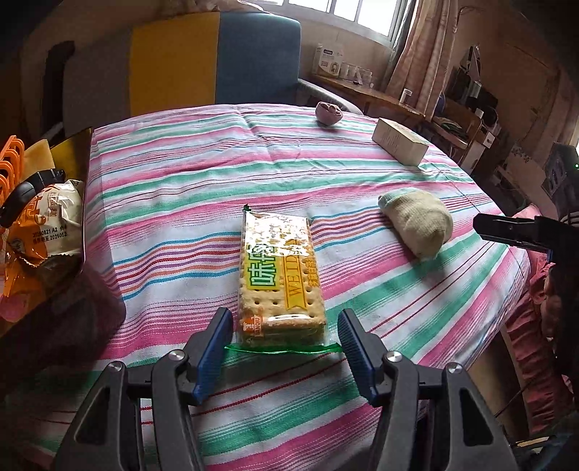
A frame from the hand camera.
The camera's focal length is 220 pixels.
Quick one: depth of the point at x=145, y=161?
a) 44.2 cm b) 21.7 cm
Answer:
b
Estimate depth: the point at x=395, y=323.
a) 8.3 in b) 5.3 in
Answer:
b
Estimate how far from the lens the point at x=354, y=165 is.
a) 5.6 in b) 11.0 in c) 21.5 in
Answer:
b
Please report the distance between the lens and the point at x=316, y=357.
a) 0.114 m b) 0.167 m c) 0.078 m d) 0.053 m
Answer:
a
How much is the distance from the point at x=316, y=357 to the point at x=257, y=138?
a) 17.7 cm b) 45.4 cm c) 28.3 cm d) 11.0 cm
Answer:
c
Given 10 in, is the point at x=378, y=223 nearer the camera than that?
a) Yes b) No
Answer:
a
